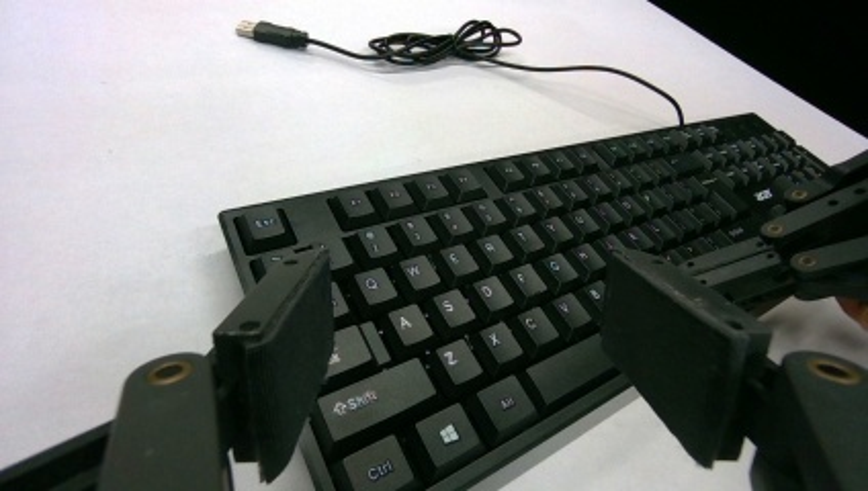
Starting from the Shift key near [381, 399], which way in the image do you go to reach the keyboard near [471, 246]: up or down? up
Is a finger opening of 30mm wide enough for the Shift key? Yes
